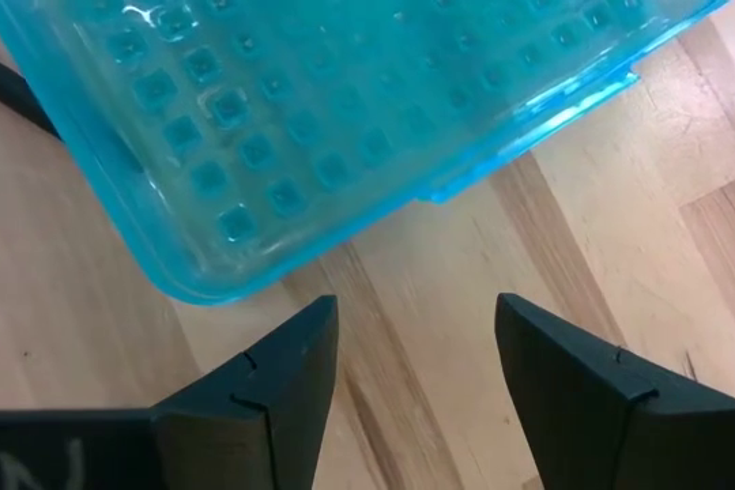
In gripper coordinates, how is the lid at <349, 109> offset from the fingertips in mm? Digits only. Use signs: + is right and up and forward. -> [-23, 46, 58]
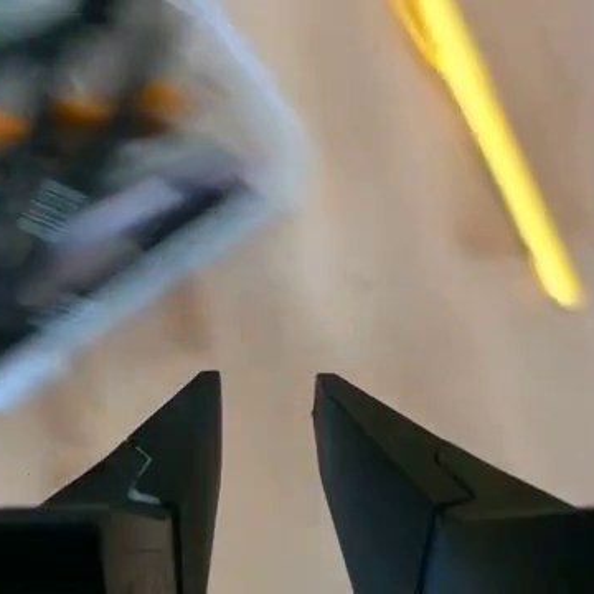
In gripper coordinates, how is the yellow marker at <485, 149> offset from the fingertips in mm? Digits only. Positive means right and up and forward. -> [85, 42, 102]
